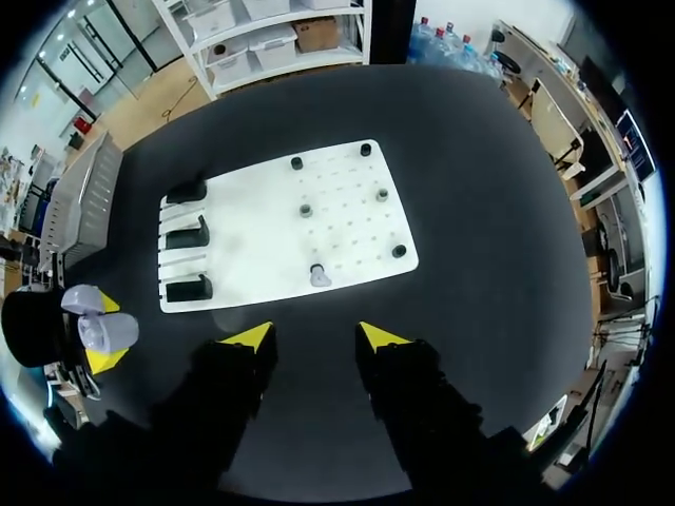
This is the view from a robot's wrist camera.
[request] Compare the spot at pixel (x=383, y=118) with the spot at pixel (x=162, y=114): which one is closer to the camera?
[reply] the spot at pixel (x=383, y=118)
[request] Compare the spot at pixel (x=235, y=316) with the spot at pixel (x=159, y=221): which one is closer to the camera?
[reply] the spot at pixel (x=235, y=316)
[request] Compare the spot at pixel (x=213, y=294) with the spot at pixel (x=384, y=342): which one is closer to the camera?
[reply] the spot at pixel (x=384, y=342)
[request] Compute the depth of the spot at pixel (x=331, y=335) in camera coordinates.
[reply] 201 mm
